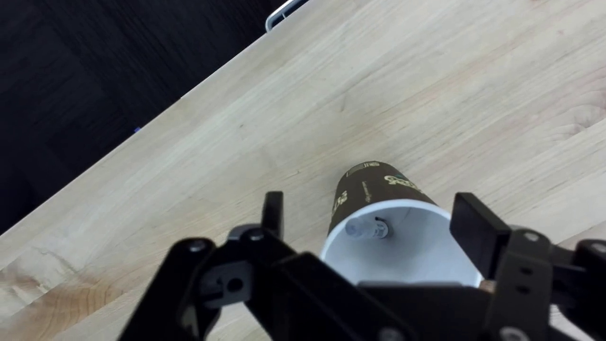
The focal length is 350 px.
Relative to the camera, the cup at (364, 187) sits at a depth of 217 mm.
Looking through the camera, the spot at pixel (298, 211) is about 300 mm away.
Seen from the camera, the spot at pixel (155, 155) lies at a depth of 288 mm.
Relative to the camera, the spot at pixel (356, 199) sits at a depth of 202 mm.
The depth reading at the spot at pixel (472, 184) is 286 mm.
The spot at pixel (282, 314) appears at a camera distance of 100 mm.
